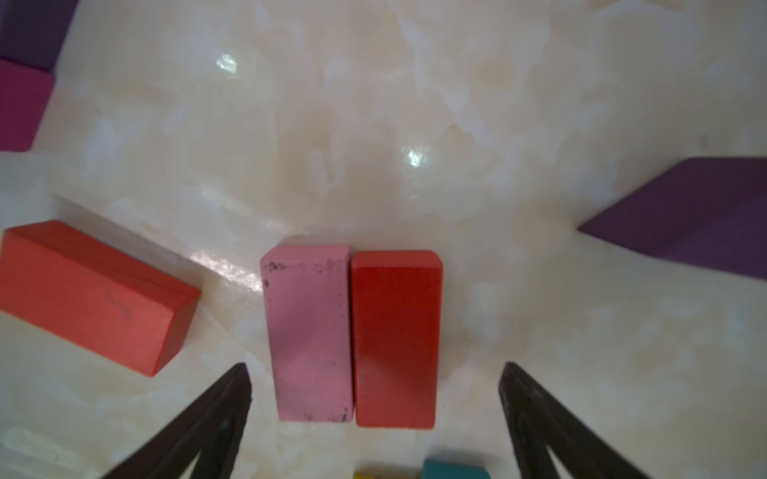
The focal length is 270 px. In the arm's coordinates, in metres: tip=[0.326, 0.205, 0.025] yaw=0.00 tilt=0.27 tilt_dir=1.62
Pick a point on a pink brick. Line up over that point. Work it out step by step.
Pink brick: at (306, 331)
Going straight down, the gripper lands at: (376, 382)
Offset right in the picture ≈ -0.023 m
Offset up in the picture ≈ 0.019 m
Picture right, in the arm's axes = (cos(yaw), sin(yaw)) = (cos(0.00), sin(0.00)) = (1.000, 0.000)
Picture up, in the arm's axes = (-sin(yaw), cos(yaw)) = (0.000, 1.000)
Move = offset right * picture right + offset up * picture up = -0.023 * (1.000, 0.000) + 0.019 * (0.000, 1.000) = (-0.023, 0.019) m
Target = tip + move = (0.326, 0.205) + (-0.023, 0.019) = (0.303, 0.224) m
Distance to move = sqrt((-0.023)^2 + 0.019^2) = 0.030 m
Lined up already (within 0.02 m)? 0.030 >= 0.02, so no
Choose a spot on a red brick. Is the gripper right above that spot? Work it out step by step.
Red brick: at (397, 335)
Going straight down, the gripper lands at: (376, 382)
Offset right in the picture ≈ 0.007 m
Offset up in the picture ≈ 0.018 m
Picture right, in the arm's axes = (cos(yaw), sin(yaw)) = (cos(0.00), sin(0.00)) = (1.000, 0.000)
Picture up, in the arm's axes = (-sin(yaw), cos(yaw)) = (0.000, 1.000)
Move = offset right * picture right + offset up * picture up = 0.007 * (1.000, 0.000) + 0.018 * (0.000, 1.000) = (0.007, 0.018) m
Target = tip + move = (0.326, 0.205) + (0.007, 0.018) = (0.333, 0.223) m
Distance to move = sqrt(0.007^2 + 0.018^2) = 0.019 m
Lined up (within 0.02 m)? 0.019 < 0.02, so yes
